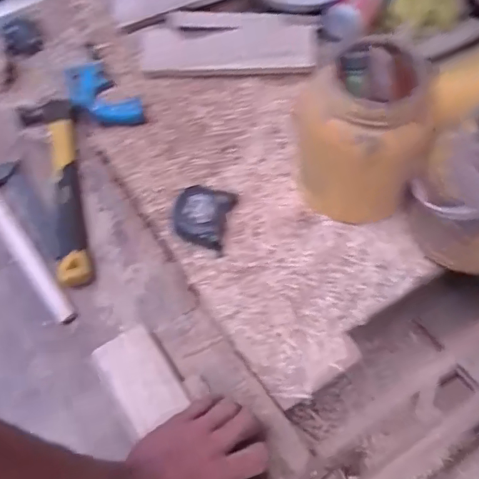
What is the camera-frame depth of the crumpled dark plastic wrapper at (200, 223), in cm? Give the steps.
Edge pixels: (211, 188), (192, 243)
True size parallel to the image plane ~ 8.1 cm
Apparent size = sqrt((211 - 192)**2 + (243 - 188)**2) = 58 px
Focal length ~ 480 px
Distance = focal length * true size / apparent size = 480 * 8.1 / 58 = 67.0 cm
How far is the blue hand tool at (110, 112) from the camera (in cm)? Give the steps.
Edge pixels: (70, 67), (133, 125)
True size parallel to the image plane ~ 13.7 cm
Apparent size = sqrt((133 - 70)**2 + (125 - 67)**2) = 86 px
Distance = focal length * true size / apparent size = 480 * 13.7 / 86 = 76.5 cm
